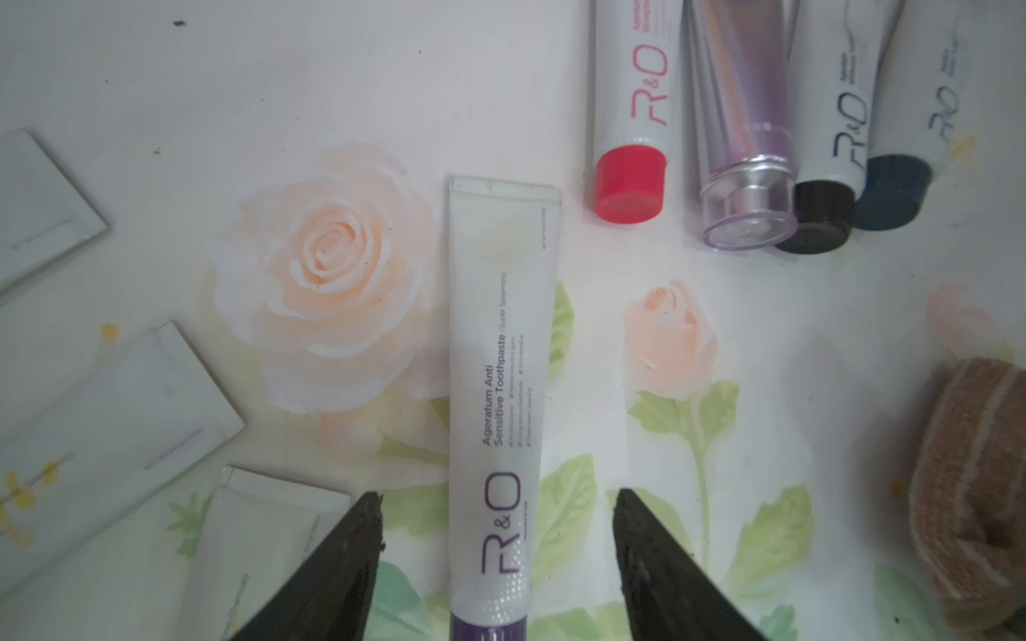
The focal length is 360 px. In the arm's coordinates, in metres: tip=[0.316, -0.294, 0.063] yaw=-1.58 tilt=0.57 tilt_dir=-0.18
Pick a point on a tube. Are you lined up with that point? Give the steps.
Tube: at (500, 343)
Spot straight below the gripper: (497, 475)
Offset right in the picture: about 0.002 m
Offset up in the picture: about 0.043 m
Picture right, in the arm's axes = (cos(yaw), sin(yaw)) = (cos(-1.58), sin(-1.58)) = (-0.009, -1.000)
Picture up, in the arm's axes = (-sin(yaw), cos(yaw)) = (1.000, -0.009)
Move = offset right * picture right + offset up * picture up = 0.002 * (-0.009, -1.000) + 0.043 * (1.000, -0.009) = (0.043, -0.002) m
New position = tip + move = (0.316, -0.294) + (0.043, -0.002) = (0.359, -0.296) m
Length of the move = sqrt(0.043^2 + (-0.002)^2) = 0.043 m
Lined up (within 0.02 m)? 0.043 >= 0.02, so no
